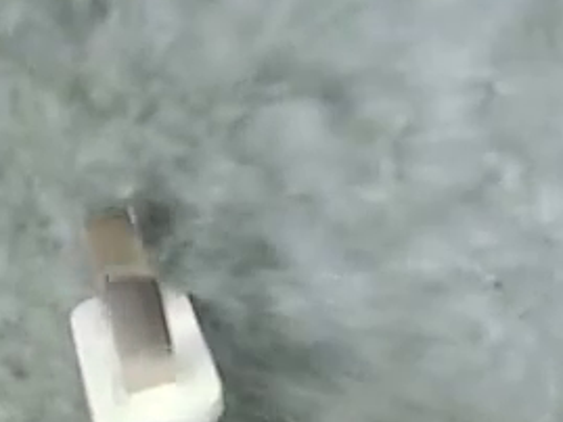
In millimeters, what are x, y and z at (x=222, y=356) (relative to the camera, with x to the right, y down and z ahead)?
(-8, 19, 120)

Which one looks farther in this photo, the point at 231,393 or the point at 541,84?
the point at 231,393

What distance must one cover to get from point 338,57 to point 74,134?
0.033m

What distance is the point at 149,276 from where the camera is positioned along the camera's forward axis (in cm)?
10.6

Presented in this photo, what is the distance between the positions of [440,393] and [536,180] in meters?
0.030

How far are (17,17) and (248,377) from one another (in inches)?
2.03

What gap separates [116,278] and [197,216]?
13mm

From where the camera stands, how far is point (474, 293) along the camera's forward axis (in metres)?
0.107

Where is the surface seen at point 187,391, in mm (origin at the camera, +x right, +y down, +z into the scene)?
(-11, 20, 105)

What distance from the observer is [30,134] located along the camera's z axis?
4.42 inches

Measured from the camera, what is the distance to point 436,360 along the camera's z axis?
0.368 feet

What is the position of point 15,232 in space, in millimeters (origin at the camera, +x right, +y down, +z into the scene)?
(-34, 3, 119)

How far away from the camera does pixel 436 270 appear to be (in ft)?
0.350

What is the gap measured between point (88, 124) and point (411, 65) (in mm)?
37

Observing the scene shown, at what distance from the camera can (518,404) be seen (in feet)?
0.367

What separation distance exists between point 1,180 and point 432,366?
57 mm

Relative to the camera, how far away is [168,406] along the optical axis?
10.5 cm

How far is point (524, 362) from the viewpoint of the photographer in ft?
0.358

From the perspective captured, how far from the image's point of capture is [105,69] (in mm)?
106

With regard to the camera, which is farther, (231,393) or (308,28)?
(231,393)
